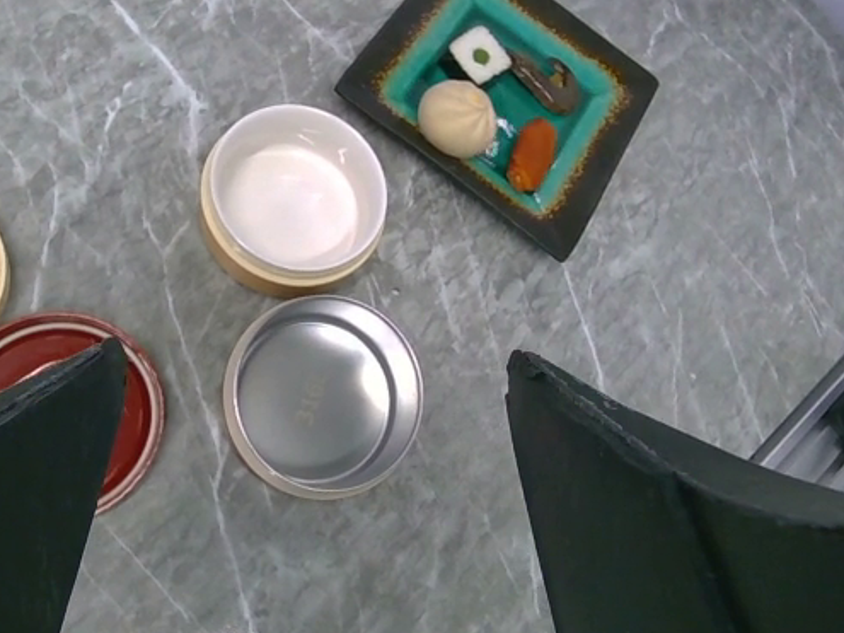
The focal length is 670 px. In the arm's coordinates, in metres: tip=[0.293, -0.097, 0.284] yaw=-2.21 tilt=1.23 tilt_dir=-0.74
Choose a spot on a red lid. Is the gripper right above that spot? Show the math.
Red lid: pixel (19, 348)
Where the gripper would land: (215, 459)
Gap right in the image ≈ -0.115 m
Gap up in the image ≈ 0.056 m
Image right, in the arm's axes = (cos(yaw), sin(yaw)) = (cos(-2.21), sin(-2.21)) = (-0.597, -0.803)
Image up, in the arm's axes = (-sin(yaw), cos(yaw)) = (0.803, -0.597)
Move = gap right * image right + gap up * image up = -0.115 * (-0.597, -0.803) + 0.056 * (0.803, -0.597) = (0.114, 0.059) m
New position = tip + move = (0.293, -0.097) + (0.114, 0.059) = (0.407, -0.038) m
Distance to move = sqrt(0.114^2 + 0.059^2) = 0.128 m
Lined up (within 0.02 m)? 0.128 >= 0.02, so no
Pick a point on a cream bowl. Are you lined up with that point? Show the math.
Cream bowl: pixel (299, 193)
Where the gripper would land: (215, 459)
Gap right in the image ≈ 0.042 m
Gap up in the image ≈ 0.172 m
Image right, in the arm's axes = (cos(yaw), sin(yaw)) = (cos(-2.21), sin(-2.21)) = (-0.597, -0.803)
Image up, in the arm's axes = (-sin(yaw), cos(yaw)) = (0.803, -0.597)
Move = gap right * image right + gap up * image up = 0.042 * (-0.597, -0.803) + 0.172 * (0.803, -0.597) = (0.113, -0.136) m
New position = tip + move = (0.293, -0.097) + (0.113, -0.136) = (0.406, -0.233) m
Distance to move = sqrt(0.113^2 + (-0.136)^2) = 0.177 m
Lined up (within 0.02 m)? 0.177 >= 0.02, so no
